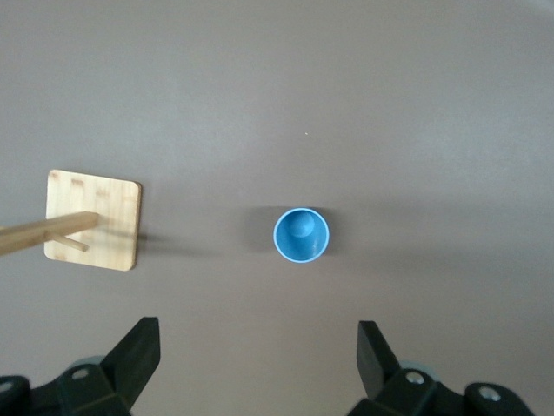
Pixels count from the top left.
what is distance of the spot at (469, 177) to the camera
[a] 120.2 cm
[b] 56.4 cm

b

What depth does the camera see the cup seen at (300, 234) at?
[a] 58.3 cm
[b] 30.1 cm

a

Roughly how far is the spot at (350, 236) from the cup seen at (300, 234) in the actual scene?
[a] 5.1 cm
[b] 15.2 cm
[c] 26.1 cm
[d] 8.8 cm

d

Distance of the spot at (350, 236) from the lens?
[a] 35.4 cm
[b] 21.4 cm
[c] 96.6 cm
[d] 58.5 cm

d

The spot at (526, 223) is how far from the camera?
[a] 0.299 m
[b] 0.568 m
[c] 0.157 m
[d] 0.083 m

b

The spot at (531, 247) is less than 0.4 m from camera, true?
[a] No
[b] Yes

a

